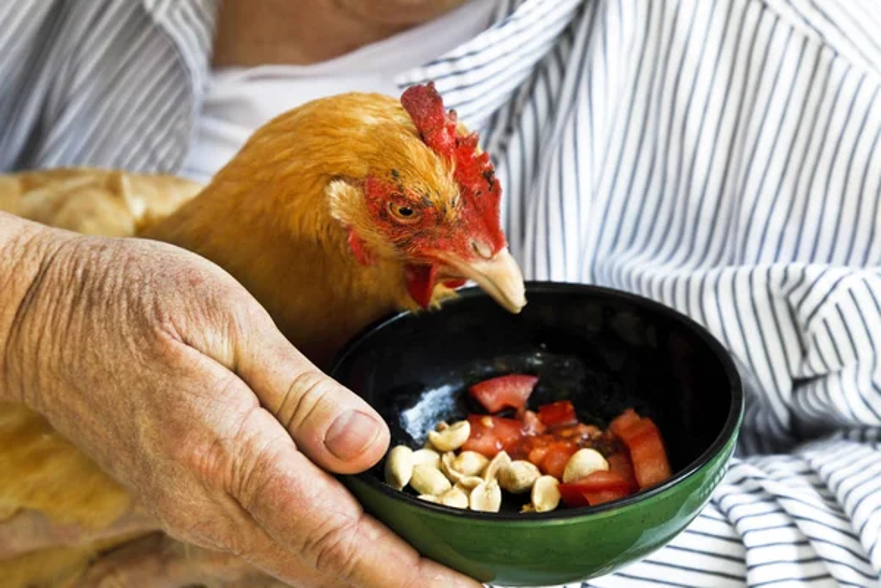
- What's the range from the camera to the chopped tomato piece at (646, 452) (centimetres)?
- ~49.9 cm
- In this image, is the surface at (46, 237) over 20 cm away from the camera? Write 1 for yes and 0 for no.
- 1
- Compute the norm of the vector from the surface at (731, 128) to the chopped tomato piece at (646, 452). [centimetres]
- ~17.8 cm
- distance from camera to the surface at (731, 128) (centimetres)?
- ~61.6 cm
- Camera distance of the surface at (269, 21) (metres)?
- ~0.683 m
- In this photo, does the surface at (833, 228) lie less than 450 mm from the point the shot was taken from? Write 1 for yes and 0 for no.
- 0
